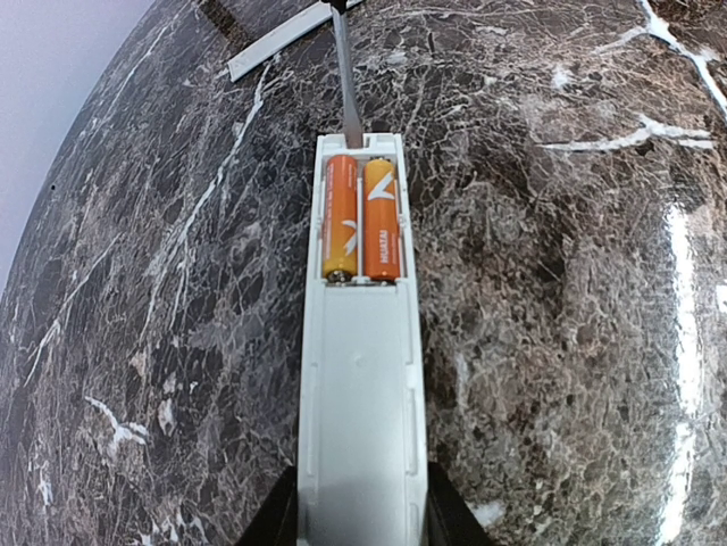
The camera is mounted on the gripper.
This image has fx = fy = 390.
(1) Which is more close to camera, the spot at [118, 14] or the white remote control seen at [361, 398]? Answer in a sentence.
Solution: Between the spot at [118, 14] and the white remote control seen at [361, 398], the one that comes first in depth is the white remote control seen at [361, 398].
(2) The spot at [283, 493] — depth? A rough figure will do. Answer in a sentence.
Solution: The camera sees the spot at [283, 493] at a depth of 76 millimetres.
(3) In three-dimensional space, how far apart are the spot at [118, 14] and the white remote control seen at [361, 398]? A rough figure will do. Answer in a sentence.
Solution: The straight-line distance between the spot at [118, 14] and the white remote control seen at [361, 398] is 682 millimetres.
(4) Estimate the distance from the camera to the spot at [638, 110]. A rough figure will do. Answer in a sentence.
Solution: The distance between the camera and the spot at [638, 110] comes out to 112 millimetres.
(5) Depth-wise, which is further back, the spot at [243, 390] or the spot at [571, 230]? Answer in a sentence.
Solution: Comparing the spot at [571, 230] and the spot at [243, 390], the more distant object is the spot at [243, 390].
